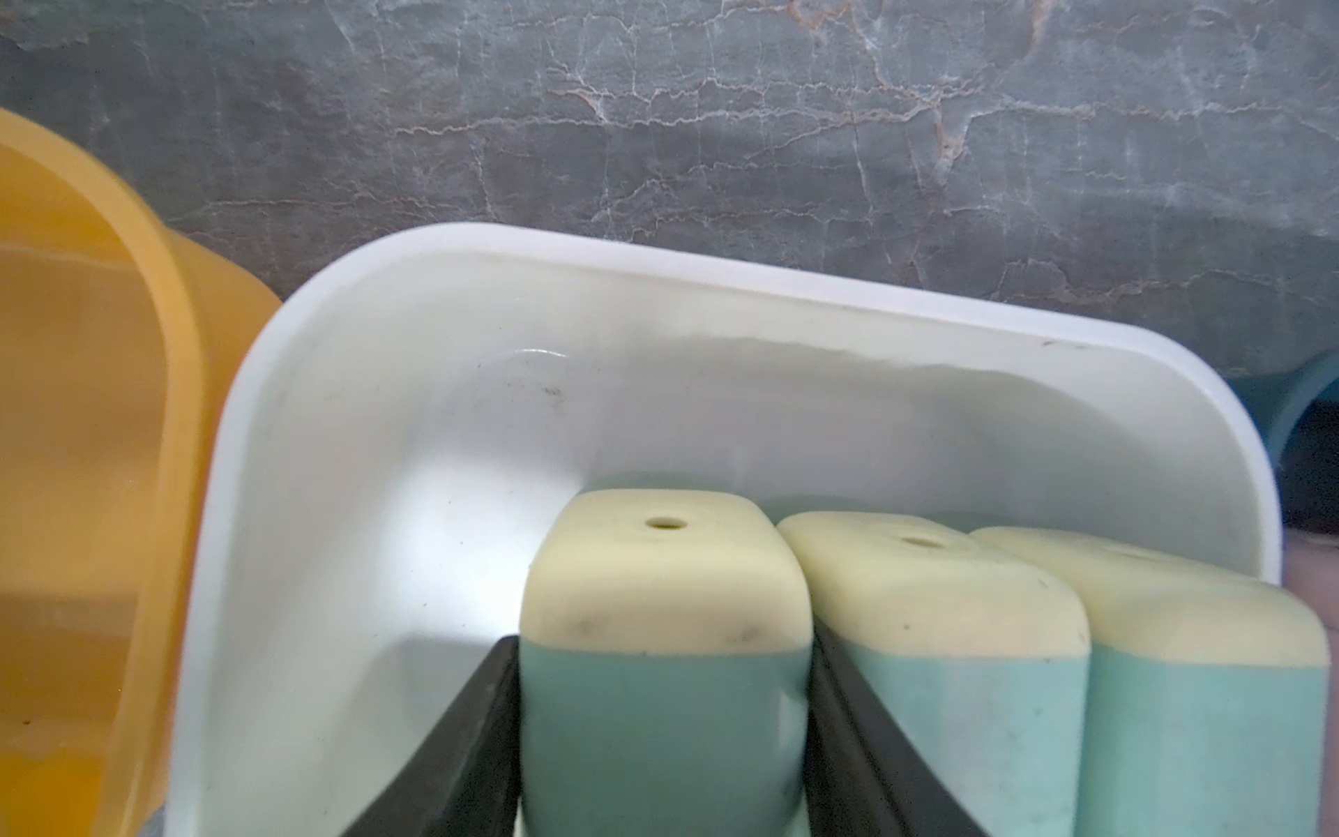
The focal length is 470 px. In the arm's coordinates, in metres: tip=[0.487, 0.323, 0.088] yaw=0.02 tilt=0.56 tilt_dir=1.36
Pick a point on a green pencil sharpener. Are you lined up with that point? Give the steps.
Green pencil sharpener: pixel (663, 690)
Going straight down, the gripper lands at: (662, 672)
Error right in the image ~ -0.002 m
Error up in the image ~ 0.005 m (measured in the arm's xy plane; from this camera angle, the point appears below the landing spot)
Image right, in the arm's axes = (cos(yaw), sin(yaw)) = (cos(0.02), sin(0.02)) = (1.000, 0.020)
Image up, in the arm's axes = (-sin(yaw), cos(yaw)) = (-0.020, 1.000)
Move = error right * image right + error up * image up = -0.002 * (1.000, 0.020) + 0.005 * (-0.020, 1.000) = (-0.002, 0.005) m
Goal = tip + move = (0.487, 0.323) + (-0.002, 0.005) = (0.485, 0.328) m
Length of the move = sqrt((-0.002)**2 + 0.005**2) = 0.005 m
Lined up (within 0.02 m)? 0.005 < 0.02, so yes
